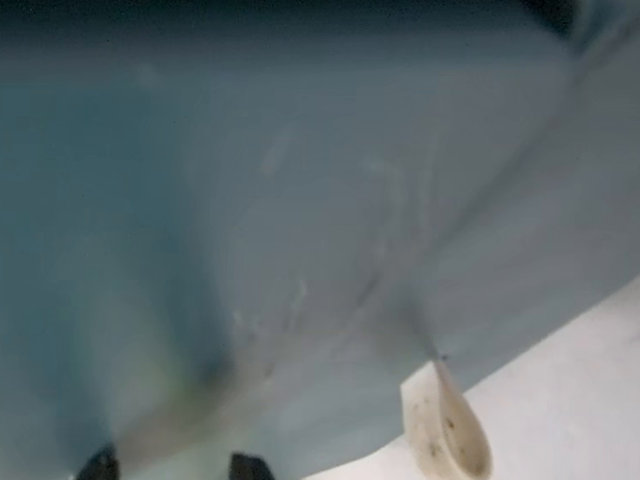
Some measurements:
the spot at 454,403 camera depth: 0.12 m
the spot at 225,477 camera depth: 0.13 m
the spot at 143,432 camera depth: 0.09 m
the spot at 594,384 camera depth: 0.15 m
the spot at 473,461 camera depth: 0.12 m
